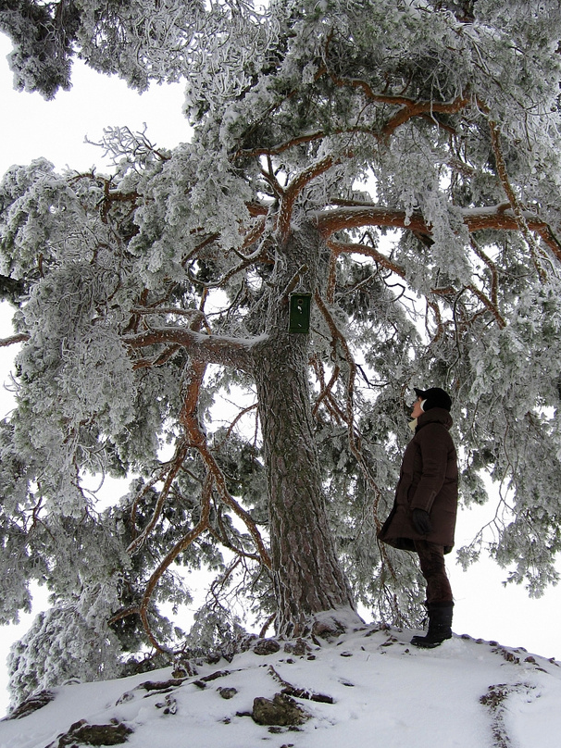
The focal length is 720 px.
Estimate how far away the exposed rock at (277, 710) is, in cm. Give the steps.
Opposite edges: (251, 716), (310, 716)
Actual size ≈ 24.7 cm
Size in the image = 310 - 251 = 59 px
Depth = focal length * actual size / size in the image = 720 * 24.7 / 59 = 301.4 cm
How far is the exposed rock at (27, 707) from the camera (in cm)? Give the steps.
Opposite edges: (6, 718), (54, 692)
Actual size ≈ 26.3 cm
Size in the image = sqrt((54 - 6)^2 + (718 - 692)^2) = 55 px
Depth = focal length * actual size / size in the image = 720 * 26.3 / 55 = 344.3 cm
